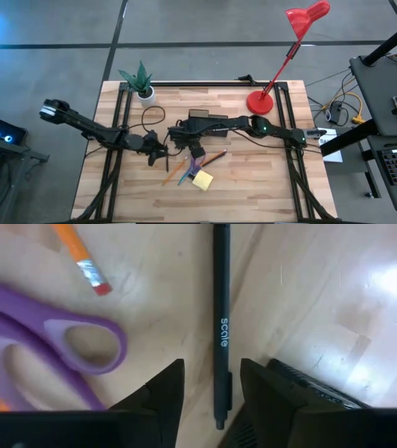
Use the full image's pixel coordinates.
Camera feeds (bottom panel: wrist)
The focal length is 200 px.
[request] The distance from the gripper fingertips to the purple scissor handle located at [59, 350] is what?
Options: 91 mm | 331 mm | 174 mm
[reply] 91 mm
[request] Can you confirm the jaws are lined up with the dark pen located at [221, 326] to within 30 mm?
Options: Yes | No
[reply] Yes
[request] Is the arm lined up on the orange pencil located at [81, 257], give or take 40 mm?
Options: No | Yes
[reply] No
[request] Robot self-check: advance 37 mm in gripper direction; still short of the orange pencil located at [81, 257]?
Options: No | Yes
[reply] No
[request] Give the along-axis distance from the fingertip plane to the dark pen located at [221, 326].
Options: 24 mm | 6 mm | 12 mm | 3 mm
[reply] 24 mm
